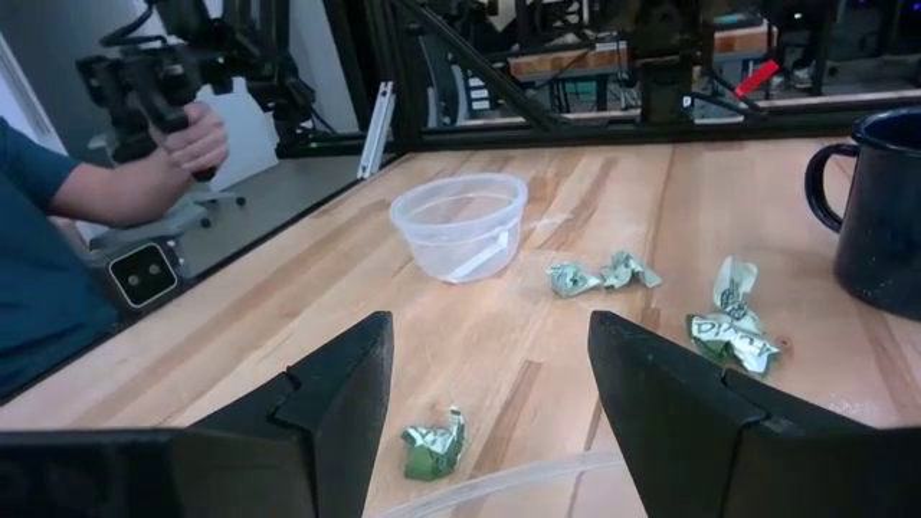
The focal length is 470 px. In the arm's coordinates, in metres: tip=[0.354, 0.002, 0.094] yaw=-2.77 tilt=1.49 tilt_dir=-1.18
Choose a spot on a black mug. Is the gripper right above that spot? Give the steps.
Black mug: at (878, 256)
Going straight down, the gripper lands: below the image
Error right in the image ≈ 0.205 m
Error up in the image ≈ 0.138 m
Image right, in the arm's axes = (cos(yaw), sin(yaw)) = (cos(-2.77), sin(-2.77)) = (-0.932, -0.363)
Image up, in the arm's axes = (-sin(yaw), cos(yaw)) = (0.363, -0.932)
Move = error right · image right + error up · image up = 0.205 · (-0.932, -0.363) + 0.138 · (0.363, -0.932) = (-0.141, -0.203) m
New position = tip + move = (0.354, 0.002) + (-0.141, -0.203) = (0.213, -0.201) m
Length of the move = √((-0.141)² + (-0.203)²) = 0.247 m
Lined up (within 0.02 m)? 0.247 ≥ 0.02, so no
